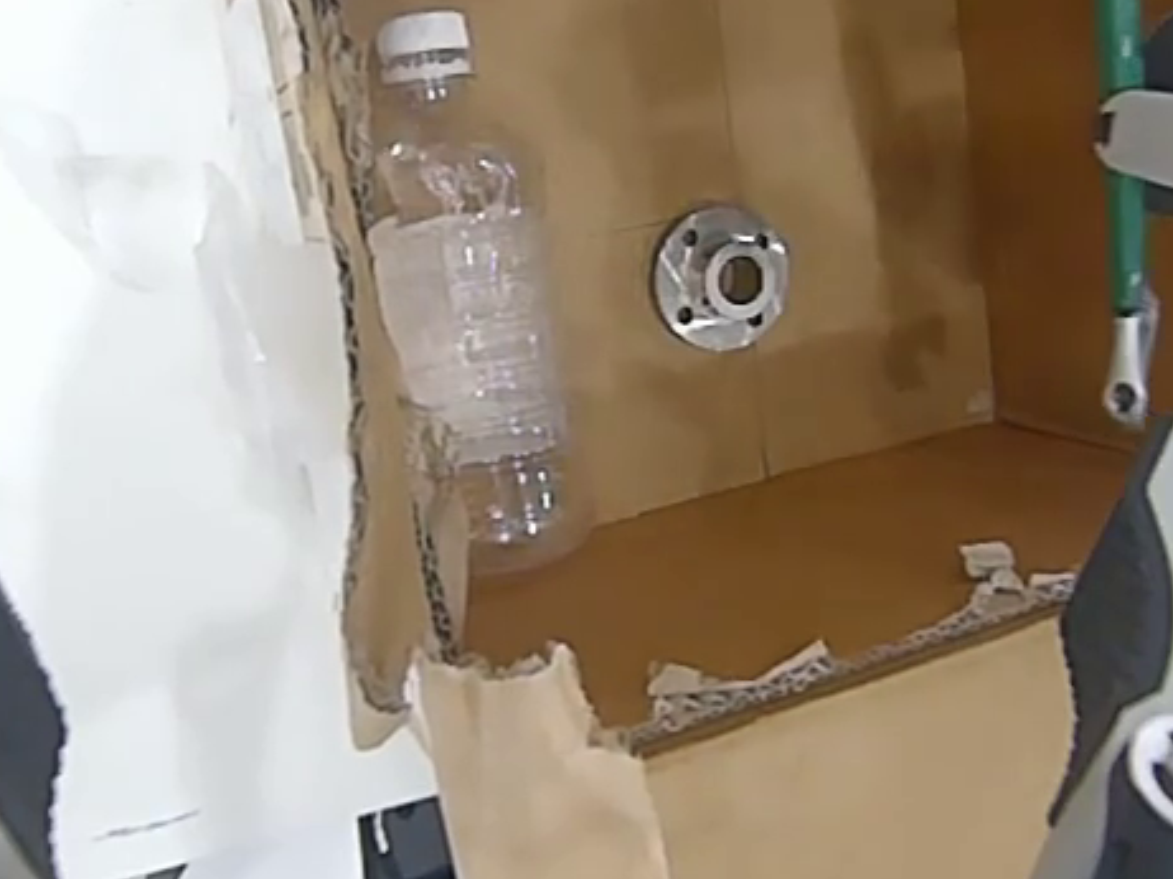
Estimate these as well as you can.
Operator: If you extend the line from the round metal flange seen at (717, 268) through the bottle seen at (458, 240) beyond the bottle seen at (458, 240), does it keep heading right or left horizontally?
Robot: left
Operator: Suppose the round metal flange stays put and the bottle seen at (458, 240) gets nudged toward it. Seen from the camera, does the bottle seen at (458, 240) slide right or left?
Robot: right
